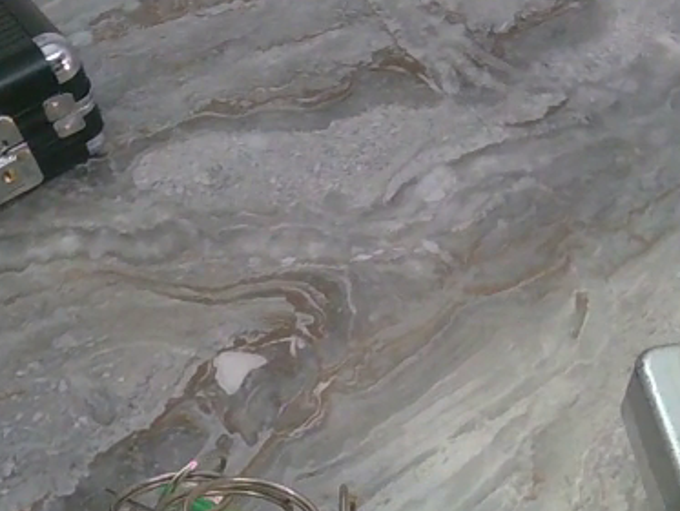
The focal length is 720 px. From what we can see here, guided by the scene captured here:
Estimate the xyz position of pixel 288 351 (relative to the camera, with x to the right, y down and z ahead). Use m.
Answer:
(-0.022, 0.041, 0.300)

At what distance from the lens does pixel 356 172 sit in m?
0.356

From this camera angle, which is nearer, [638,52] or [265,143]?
[265,143]

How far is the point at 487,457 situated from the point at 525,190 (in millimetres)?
136

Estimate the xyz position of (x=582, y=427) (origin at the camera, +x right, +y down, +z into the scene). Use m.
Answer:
(0.096, 0.068, 0.279)

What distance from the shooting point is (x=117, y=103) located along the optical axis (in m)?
0.386

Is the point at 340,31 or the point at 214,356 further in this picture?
the point at 340,31

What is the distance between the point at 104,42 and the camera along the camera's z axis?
41.5 centimetres

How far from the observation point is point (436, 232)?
33.5 cm

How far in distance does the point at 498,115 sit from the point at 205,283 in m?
0.175

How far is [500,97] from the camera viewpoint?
1.263 feet

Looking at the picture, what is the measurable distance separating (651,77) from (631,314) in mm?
153

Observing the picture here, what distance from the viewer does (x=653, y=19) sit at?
1.374 ft

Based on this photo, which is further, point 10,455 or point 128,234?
point 128,234

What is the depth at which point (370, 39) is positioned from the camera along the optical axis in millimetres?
412

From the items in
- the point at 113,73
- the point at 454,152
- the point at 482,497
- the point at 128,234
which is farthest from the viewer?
the point at 113,73

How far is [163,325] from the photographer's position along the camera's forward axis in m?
0.308

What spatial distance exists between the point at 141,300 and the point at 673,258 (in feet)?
0.787

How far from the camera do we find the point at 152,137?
1.220ft

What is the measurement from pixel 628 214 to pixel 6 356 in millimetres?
287

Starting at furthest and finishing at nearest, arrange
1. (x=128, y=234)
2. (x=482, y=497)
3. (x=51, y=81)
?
(x=128, y=234)
(x=51, y=81)
(x=482, y=497)

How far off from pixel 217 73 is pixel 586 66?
201mm

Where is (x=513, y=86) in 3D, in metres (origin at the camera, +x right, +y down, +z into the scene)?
(0.092, -0.089, 0.389)
